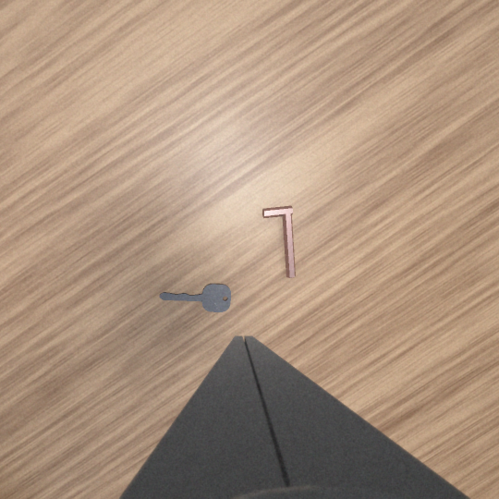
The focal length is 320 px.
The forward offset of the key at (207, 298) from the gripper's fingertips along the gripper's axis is 12.5 cm.
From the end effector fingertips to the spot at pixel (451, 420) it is 28.5 cm.
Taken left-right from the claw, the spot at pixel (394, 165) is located 12.9 cm right.
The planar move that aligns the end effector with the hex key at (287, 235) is 4.5 cm right and 2.7 cm up.
